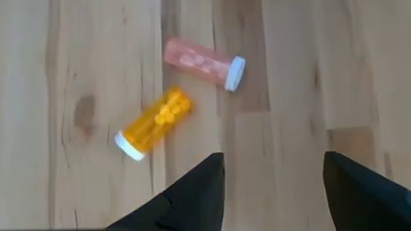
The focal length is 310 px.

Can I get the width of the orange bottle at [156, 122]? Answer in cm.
2.5 cm
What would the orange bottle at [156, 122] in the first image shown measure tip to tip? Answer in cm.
6.3 cm
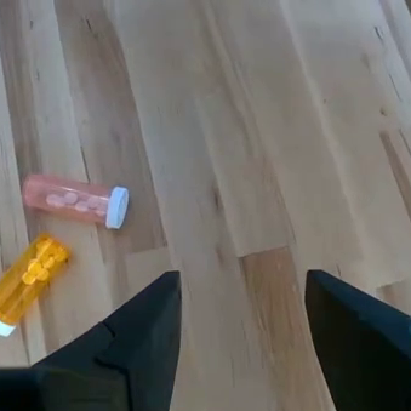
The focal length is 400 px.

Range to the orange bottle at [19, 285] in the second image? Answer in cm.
23.6 cm
